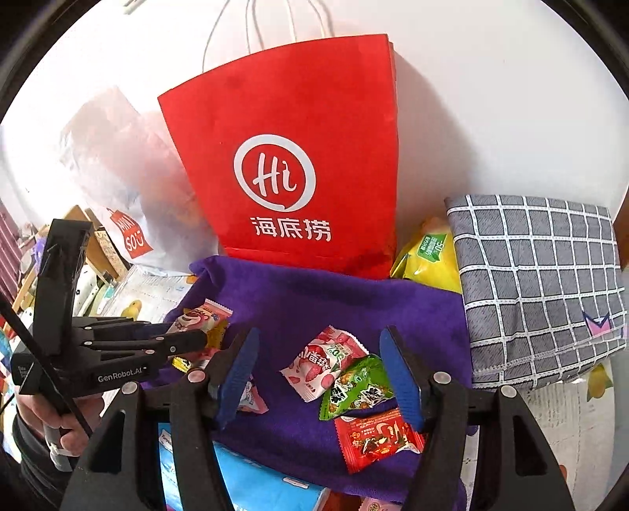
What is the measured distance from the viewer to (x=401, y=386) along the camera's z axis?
3.26 inches

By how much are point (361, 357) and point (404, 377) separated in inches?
4.81

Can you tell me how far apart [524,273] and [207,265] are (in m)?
0.41

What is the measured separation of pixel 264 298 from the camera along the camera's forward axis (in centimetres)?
30.4

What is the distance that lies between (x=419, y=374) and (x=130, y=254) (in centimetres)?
44.4

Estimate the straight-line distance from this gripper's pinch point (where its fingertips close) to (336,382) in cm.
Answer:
8.7

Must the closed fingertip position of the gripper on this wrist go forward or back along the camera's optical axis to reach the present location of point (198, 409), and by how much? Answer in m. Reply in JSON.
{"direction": "back", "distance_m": 0.071}

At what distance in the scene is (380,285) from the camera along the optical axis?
0.26m

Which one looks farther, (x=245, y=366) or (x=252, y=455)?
(x=252, y=455)

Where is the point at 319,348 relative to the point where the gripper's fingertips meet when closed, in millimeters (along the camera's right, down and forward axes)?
(-1, 38, 83)

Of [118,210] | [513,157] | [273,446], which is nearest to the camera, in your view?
[273,446]

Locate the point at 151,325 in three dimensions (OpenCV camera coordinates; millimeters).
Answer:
(-153, 53, 177)

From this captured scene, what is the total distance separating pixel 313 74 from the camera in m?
0.14

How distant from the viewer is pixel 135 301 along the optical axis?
0.34m

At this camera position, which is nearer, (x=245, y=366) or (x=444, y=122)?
(x=245, y=366)

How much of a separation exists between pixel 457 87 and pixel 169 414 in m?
0.35

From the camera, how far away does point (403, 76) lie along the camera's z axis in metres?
0.19

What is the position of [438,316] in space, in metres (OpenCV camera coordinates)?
(0.122, 0.050, 0.225)

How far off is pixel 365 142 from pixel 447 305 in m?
0.18

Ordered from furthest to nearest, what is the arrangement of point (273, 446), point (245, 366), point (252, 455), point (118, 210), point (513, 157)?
point (118, 210)
point (513, 157)
point (273, 446)
point (252, 455)
point (245, 366)

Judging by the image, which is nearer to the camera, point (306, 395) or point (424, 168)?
point (306, 395)

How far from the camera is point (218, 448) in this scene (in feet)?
0.45

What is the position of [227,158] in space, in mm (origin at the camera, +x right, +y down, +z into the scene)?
(-91, -107, 208)

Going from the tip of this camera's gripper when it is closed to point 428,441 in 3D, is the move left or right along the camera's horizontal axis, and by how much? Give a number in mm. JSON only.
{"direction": "right", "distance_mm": 30}

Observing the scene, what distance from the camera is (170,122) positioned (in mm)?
184

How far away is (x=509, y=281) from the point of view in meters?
0.21

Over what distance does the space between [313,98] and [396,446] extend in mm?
284
